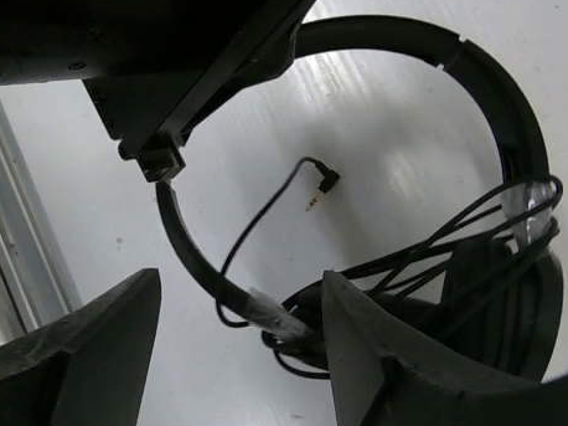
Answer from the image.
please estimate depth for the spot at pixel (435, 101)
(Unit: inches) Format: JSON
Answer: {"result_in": 10.9}
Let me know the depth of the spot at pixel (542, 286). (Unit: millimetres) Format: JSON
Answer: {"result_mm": 182}
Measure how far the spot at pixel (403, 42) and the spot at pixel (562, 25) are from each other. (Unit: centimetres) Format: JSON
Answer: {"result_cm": 12.4}
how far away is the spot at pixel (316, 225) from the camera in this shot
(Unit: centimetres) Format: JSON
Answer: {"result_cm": 29.3}
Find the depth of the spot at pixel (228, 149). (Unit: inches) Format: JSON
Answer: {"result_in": 12.0}
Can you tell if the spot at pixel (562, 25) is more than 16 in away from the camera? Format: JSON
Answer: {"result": false}
